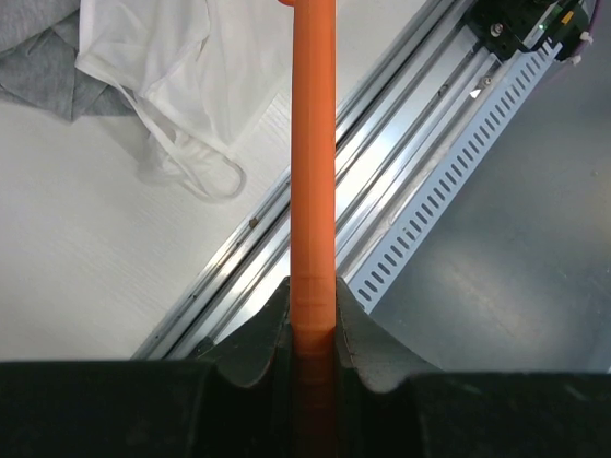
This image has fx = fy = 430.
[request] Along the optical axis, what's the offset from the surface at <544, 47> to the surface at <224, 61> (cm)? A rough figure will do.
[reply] -16
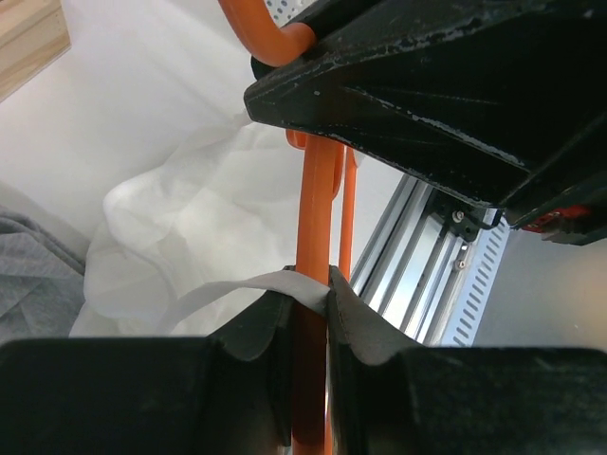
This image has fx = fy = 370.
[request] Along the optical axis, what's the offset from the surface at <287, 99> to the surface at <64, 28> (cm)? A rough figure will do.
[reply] 16
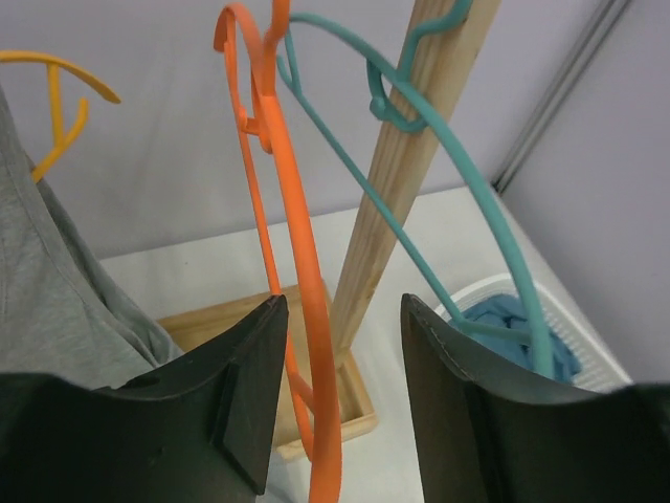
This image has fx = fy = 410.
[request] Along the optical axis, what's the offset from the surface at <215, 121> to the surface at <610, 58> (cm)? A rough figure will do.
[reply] 9
